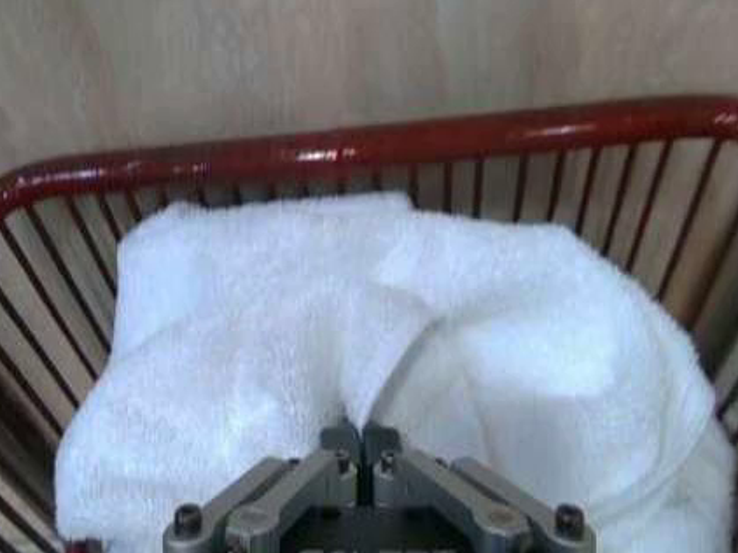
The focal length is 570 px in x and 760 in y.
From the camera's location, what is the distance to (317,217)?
277 mm

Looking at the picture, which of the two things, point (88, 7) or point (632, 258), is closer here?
point (88, 7)

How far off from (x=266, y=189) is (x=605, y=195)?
187mm

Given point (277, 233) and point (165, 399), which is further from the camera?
point (277, 233)

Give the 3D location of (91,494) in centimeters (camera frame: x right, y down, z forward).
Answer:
(-10.9, 6.4, 21.6)

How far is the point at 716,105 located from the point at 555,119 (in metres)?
0.07

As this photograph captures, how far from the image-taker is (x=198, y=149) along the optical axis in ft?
0.95

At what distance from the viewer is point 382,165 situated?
0.29 m

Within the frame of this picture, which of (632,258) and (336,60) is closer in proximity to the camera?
(336,60)

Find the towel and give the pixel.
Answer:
(359, 333)

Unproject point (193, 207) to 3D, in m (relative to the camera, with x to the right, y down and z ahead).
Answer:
(-0.095, -0.028, 0.299)

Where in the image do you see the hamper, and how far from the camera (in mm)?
(341, 151), 288 mm

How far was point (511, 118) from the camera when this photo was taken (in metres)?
0.28

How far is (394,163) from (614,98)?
0.415ft

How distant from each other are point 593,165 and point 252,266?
0.18 metres

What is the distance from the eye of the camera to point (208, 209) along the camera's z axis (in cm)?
31.0

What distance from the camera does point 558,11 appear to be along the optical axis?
0.921ft

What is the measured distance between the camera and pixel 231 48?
0.27 meters

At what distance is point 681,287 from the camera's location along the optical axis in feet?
1.19
